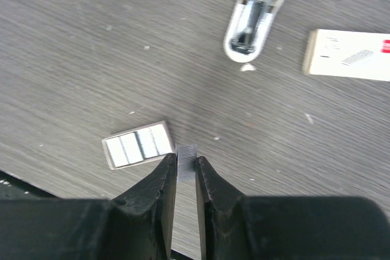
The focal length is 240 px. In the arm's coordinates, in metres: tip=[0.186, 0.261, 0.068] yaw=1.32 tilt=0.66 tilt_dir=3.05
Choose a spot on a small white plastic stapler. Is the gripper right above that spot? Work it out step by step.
Small white plastic stapler: at (249, 26)
Going straight down, the gripper lands at: (185, 161)
Error right in the image ≈ 0.040 m
Error up in the image ≈ 0.087 m
Image right, in the arm's axes = (cos(yaw), sin(yaw)) = (cos(1.32), sin(1.32)) = (0.248, 0.969)
Image up, in the arm's axes = (-sin(yaw), cos(yaw)) = (-0.969, 0.248)
Move = error right × image right + error up × image up = 0.040 × (0.248, 0.969) + 0.087 × (-0.969, 0.248) = (-0.074, 0.060) m
Goal = tip + move = (0.186, 0.261) + (-0.074, 0.060) = (0.112, 0.321) m
Length of the move = √((-0.074)² + 0.060²) = 0.095 m
Lined up (within 0.02 m)? 0.095 ≥ 0.02, so no
